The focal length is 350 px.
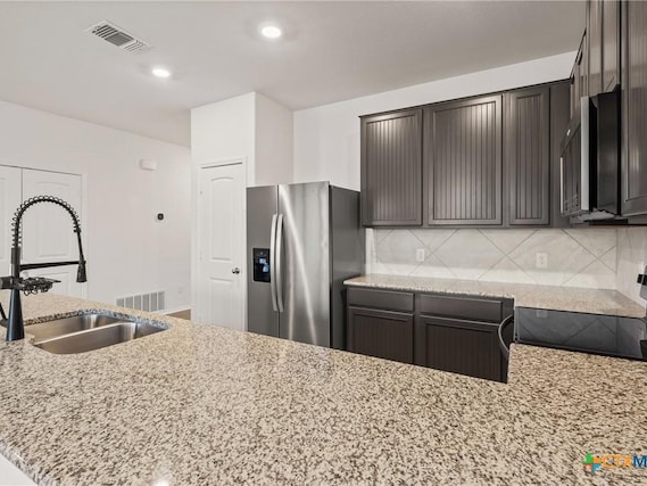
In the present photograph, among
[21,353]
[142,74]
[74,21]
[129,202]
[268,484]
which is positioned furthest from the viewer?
[129,202]

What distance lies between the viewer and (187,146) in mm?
5835

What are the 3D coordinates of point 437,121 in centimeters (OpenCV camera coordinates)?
(94, -101, 297)

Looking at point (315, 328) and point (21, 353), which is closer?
point (21, 353)

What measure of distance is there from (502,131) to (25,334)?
3127mm

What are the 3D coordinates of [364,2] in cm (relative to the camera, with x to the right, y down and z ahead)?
(25, -148, 219)

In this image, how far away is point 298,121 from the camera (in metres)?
4.13

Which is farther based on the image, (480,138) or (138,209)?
(138,209)

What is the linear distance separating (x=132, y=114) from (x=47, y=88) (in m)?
0.91

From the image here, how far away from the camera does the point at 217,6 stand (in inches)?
86.8

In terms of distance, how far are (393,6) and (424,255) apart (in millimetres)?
2022

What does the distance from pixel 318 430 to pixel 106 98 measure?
4.22 metres

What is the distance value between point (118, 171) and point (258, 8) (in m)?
3.60

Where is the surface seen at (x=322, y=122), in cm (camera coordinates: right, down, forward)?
(-2, -135, 396)

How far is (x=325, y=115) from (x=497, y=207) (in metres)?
2.10

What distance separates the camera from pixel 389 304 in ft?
9.41

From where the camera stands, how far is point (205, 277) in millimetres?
3931

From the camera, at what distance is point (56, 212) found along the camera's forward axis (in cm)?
422

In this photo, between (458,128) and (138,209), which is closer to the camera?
(458,128)

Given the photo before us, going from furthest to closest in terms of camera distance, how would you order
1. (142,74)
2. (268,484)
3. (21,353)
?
(142,74)
(21,353)
(268,484)

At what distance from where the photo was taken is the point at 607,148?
3.73 ft

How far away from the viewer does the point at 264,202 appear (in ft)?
10.6

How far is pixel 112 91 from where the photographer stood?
3508 millimetres
